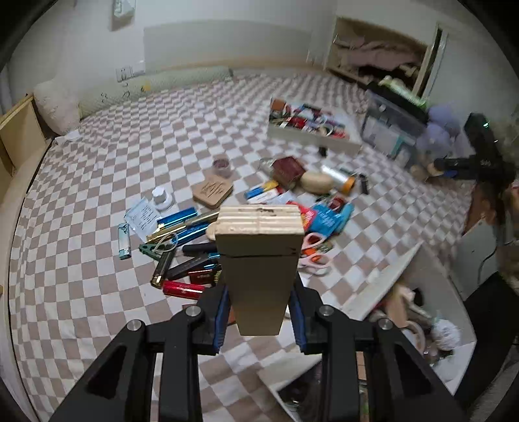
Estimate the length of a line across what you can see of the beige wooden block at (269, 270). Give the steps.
Real size ≈ 3.3 cm
Opposite edges: (222, 270), (296, 270)
Size in the image = 296 - 222 = 74 px
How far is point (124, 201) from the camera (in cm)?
38.4
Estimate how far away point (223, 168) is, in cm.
43.4
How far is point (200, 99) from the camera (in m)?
0.73
